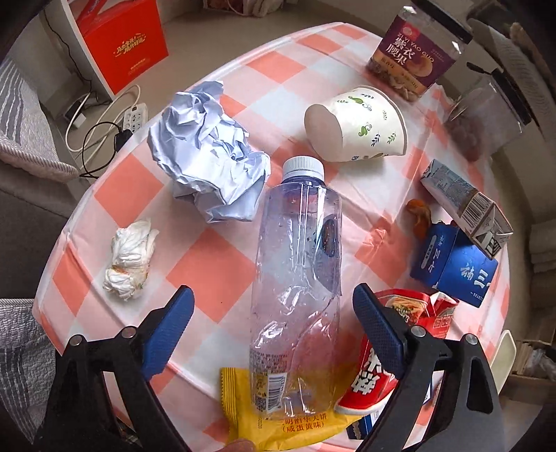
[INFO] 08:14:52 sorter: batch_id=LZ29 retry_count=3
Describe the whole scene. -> A table covered with a pink and white checked cloth is strewn with a clear plastic bottle, a crumpled silvery sheet, a paper cup, a white wad and various packets and boxes. Two black gripper fingers come in from the bottom of the view. Jars with dark lids stand near the far edge, and cables and a red box are on the floor beyond the table.
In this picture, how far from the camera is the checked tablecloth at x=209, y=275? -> 15.9 centimetres.
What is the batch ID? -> The batch ID is LZ29.
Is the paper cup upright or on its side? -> On its side
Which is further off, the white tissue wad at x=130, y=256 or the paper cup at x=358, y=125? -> The paper cup.
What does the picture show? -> A black gripper reaches over a table with a checked cloth, holding a clear plastic bottle, a paper cup, crumpled foil and assorted packaging.
